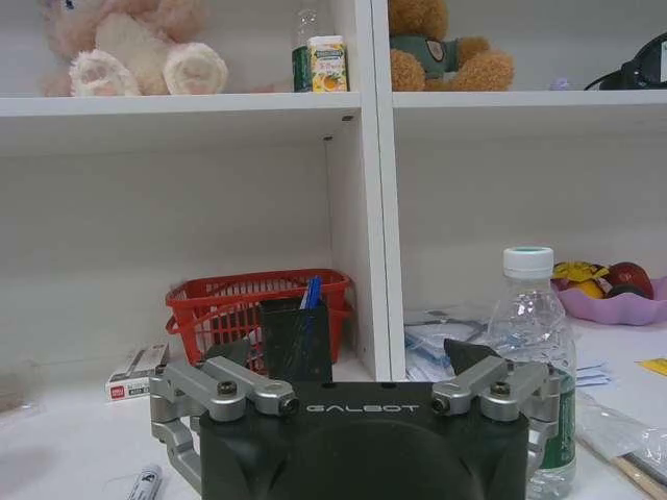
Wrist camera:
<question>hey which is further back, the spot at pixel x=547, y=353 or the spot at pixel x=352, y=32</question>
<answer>the spot at pixel x=352, y=32</answer>
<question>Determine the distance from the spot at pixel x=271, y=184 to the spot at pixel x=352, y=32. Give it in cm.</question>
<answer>28.6 cm</answer>
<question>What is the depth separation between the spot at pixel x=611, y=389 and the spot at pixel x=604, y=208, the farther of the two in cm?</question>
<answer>37.0 cm</answer>
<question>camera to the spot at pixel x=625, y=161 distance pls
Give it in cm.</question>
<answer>81.0 cm</answer>
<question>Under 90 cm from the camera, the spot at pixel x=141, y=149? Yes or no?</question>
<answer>yes</answer>
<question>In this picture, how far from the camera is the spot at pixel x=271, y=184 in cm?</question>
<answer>68.5 cm</answer>
